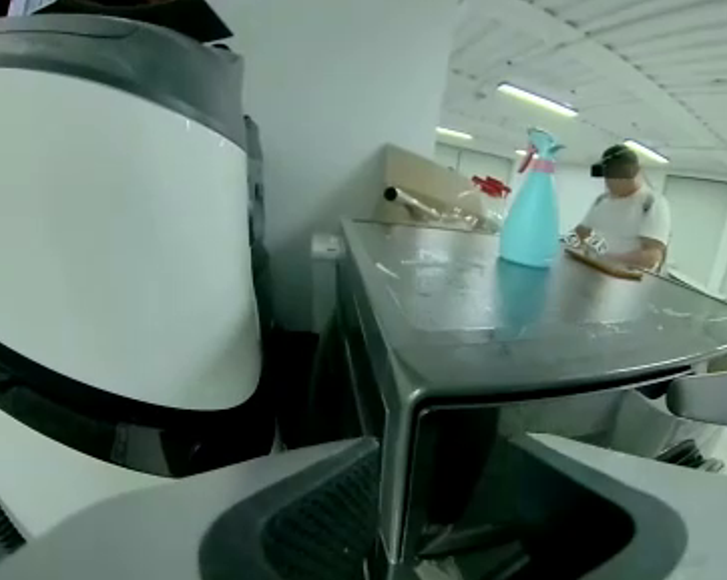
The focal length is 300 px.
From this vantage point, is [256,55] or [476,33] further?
[476,33]

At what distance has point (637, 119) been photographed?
2.60 m

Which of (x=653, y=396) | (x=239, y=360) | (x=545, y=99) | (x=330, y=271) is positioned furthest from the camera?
(x=545, y=99)

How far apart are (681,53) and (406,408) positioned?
338.6 cm

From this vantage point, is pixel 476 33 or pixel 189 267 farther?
pixel 476 33

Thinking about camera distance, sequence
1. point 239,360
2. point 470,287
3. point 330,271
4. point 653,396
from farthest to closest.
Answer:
point 330,271 → point 239,360 → point 470,287 → point 653,396

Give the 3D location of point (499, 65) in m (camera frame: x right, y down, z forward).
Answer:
(1.433, -2.656, 2.765)

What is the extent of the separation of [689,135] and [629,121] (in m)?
0.90

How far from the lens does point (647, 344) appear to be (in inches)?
6.02

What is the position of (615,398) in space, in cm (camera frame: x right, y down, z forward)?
(12.5, 5.9, 11.6)

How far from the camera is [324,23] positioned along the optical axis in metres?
1.15

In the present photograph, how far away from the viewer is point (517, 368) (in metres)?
0.13

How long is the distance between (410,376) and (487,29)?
340.3 cm

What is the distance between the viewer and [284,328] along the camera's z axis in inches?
64.95

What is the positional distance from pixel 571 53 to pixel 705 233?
3.78m

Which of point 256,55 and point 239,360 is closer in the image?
point 239,360

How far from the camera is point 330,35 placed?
1179 mm

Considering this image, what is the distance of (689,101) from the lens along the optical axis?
167.3cm

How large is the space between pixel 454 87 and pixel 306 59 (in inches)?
130.13

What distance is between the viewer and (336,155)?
1.41 metres

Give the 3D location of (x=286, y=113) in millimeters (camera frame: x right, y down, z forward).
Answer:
(-381, -788, 1287)

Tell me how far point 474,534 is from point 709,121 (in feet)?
15.24

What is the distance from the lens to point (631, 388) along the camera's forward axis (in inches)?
4.49
